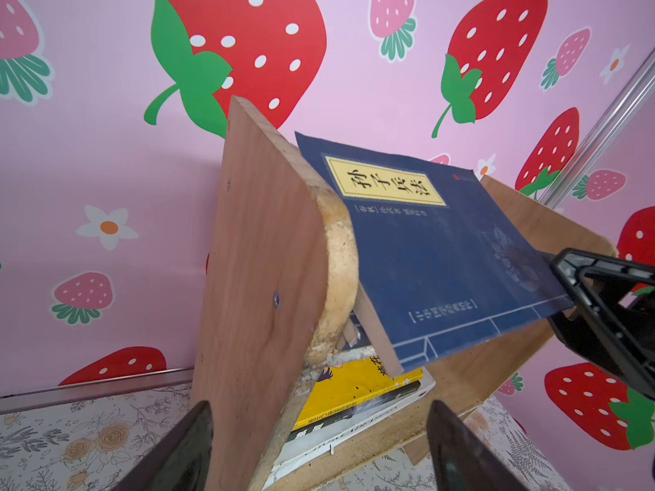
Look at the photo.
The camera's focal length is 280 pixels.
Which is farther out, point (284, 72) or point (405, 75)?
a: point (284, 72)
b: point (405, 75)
b
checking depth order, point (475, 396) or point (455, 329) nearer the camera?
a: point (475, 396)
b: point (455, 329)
b
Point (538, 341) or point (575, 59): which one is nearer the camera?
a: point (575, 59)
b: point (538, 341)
b
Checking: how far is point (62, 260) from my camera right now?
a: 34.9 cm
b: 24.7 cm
a
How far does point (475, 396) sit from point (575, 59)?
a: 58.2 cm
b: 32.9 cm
a
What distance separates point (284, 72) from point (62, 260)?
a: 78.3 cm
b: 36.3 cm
b
